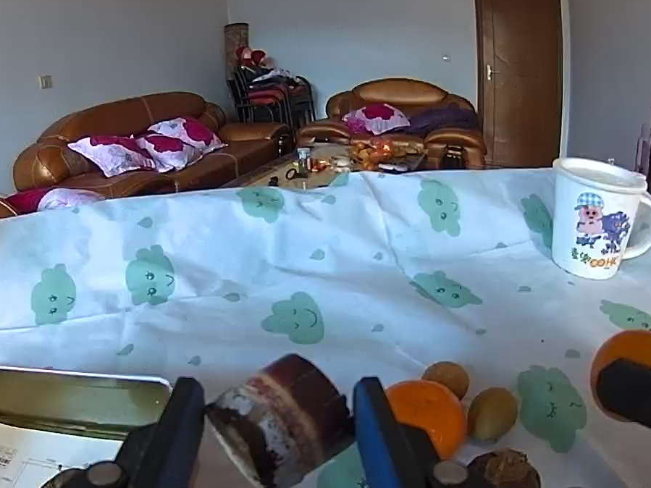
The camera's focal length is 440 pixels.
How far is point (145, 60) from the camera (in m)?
3.226
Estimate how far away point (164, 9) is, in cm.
330.5
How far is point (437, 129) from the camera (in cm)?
323.8
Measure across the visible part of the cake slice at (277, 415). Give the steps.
Physical size: about 3.0 cm
Endpoints: (250, 377), (316, 468)
Apparent size = sqrt((316 - 250)^2 + (468 - 377)^2) = 112 px
